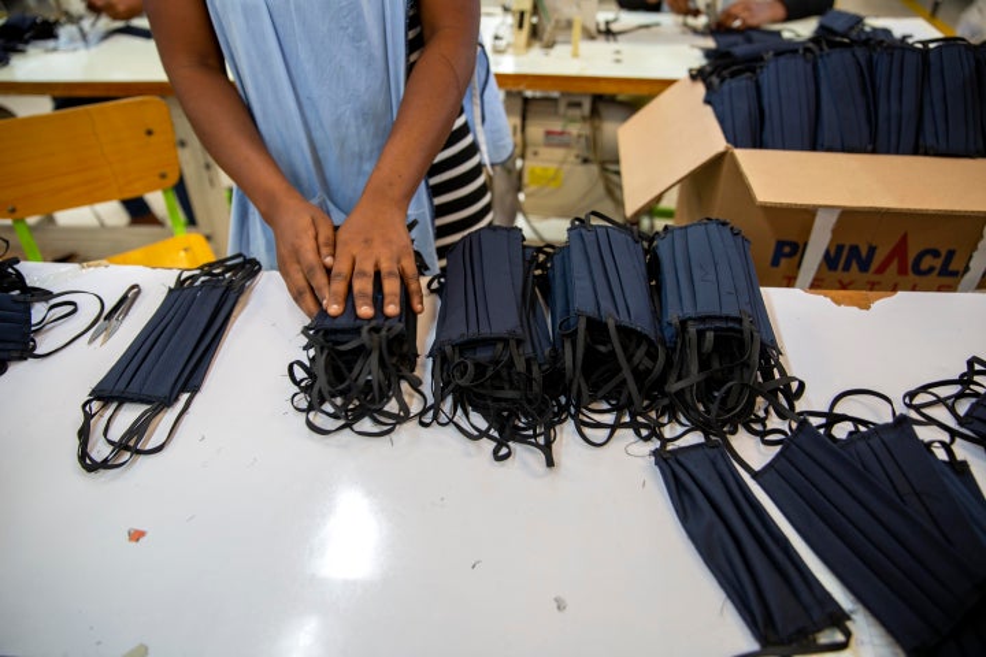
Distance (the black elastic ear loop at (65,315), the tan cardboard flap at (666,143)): 87 centimeters
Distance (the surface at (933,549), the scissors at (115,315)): 79 centimeters
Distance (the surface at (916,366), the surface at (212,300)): 72 centimeters
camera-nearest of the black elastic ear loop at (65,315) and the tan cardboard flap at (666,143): The black elastic ear loop
